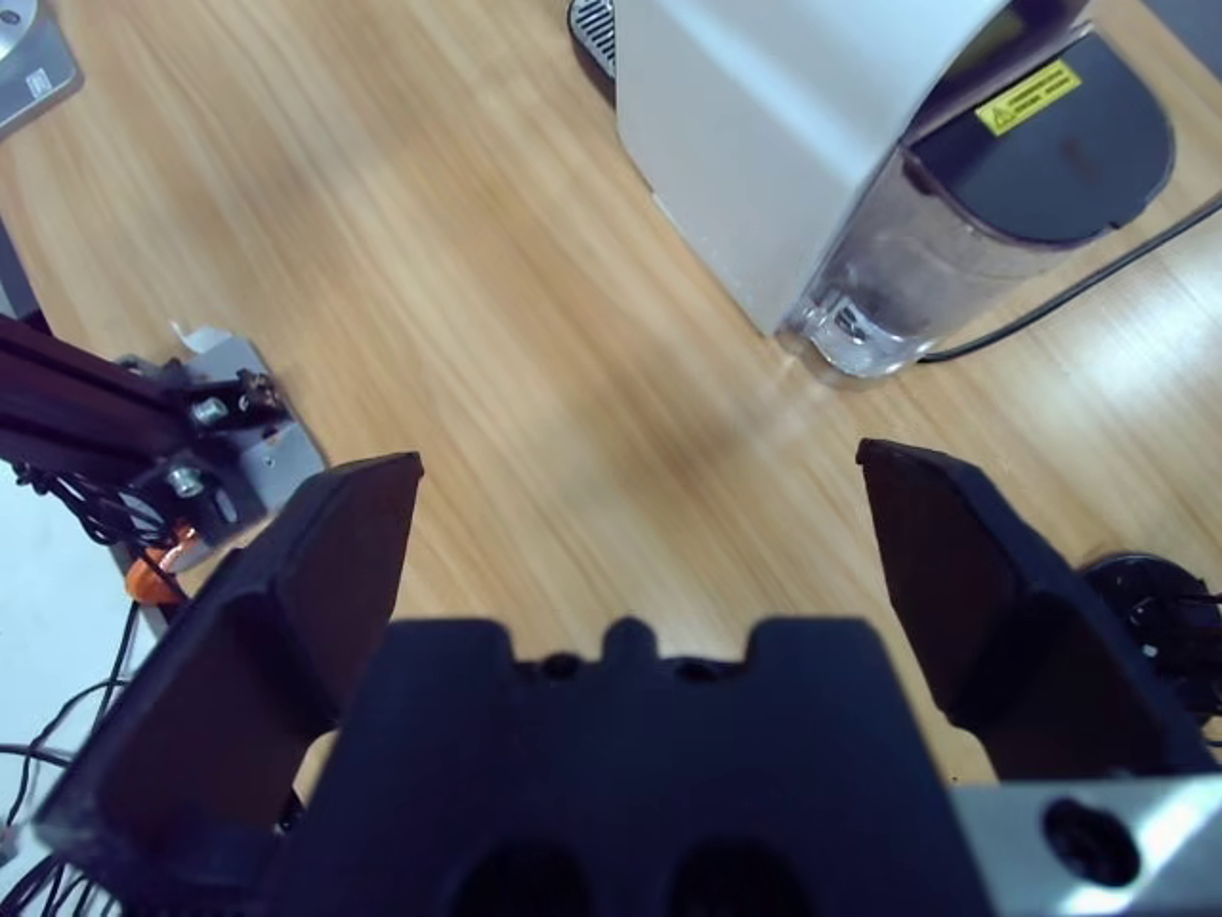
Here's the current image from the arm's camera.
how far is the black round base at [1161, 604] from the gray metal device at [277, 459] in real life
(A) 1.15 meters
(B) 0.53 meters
(B) 0.53 meters
